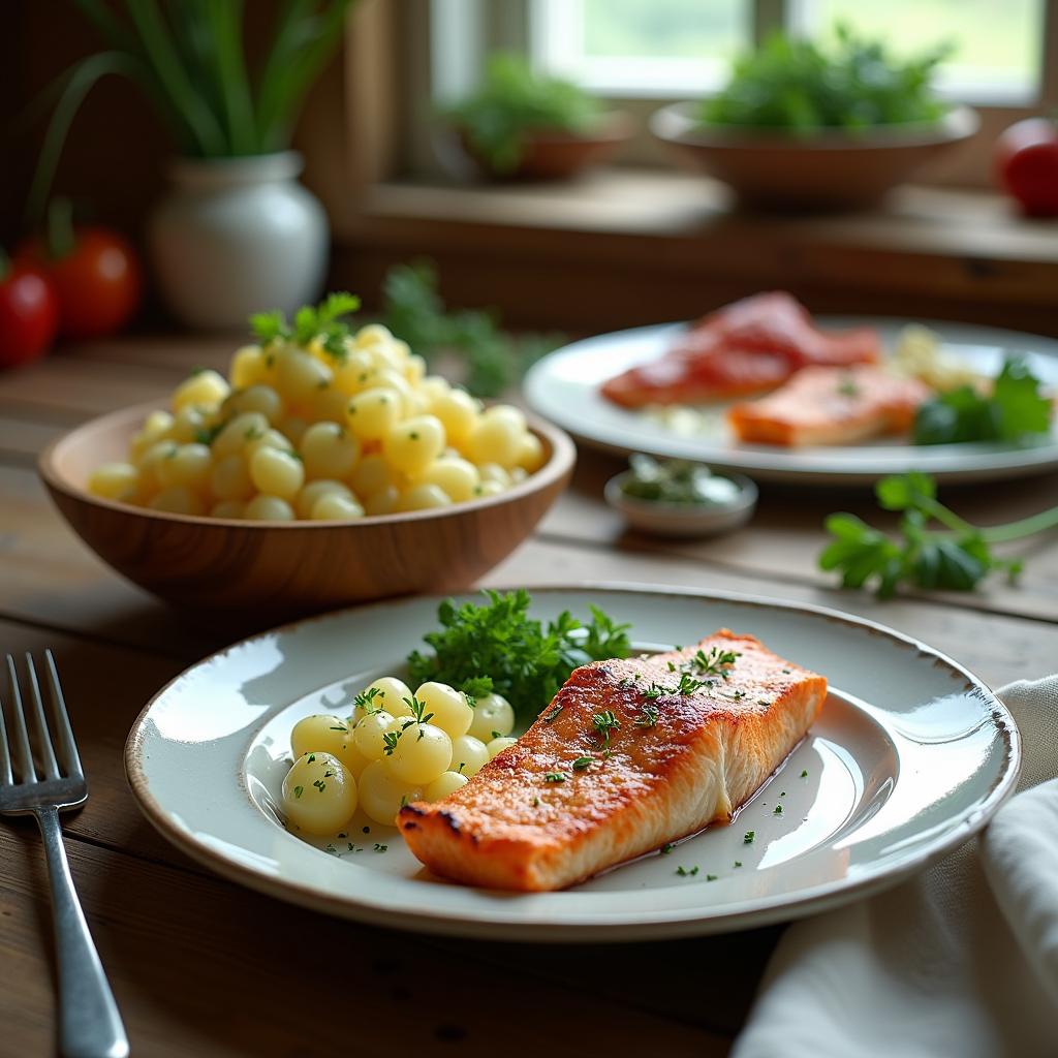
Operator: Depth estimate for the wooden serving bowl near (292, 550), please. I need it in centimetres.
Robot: The wooden serving bowl near (292, 550) has a depth from the camera of 88.1 centimetres.
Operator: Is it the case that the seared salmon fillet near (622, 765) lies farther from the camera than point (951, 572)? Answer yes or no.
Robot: No.
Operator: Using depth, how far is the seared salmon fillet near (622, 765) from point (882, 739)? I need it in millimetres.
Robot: Between the seared salmon fillet near (622, 765) and point (882, 739), the distance is 114 millimetres.
